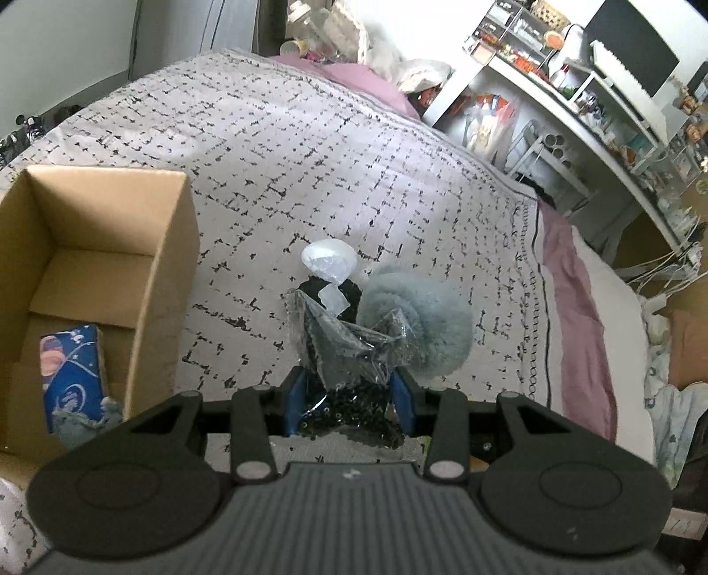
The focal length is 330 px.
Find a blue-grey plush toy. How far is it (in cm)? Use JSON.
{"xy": [438, 316], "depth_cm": 21.5}
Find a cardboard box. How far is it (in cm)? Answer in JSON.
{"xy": [101, 246], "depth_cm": 21.8}
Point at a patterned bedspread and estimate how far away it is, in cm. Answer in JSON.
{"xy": [288, 158], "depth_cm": 38.2}
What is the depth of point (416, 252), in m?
0.356
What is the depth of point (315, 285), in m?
0.260
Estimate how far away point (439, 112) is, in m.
0.723
